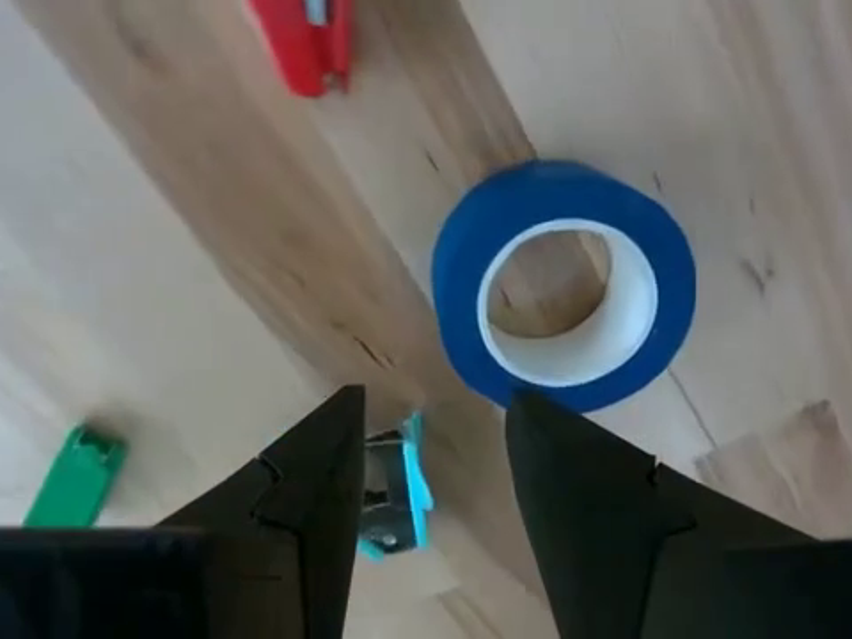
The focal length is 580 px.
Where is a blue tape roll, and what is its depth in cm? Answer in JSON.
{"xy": [590, 364], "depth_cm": 14.8}
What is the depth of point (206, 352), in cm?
16.9
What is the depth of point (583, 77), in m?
0.140
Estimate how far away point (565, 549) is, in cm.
8.1
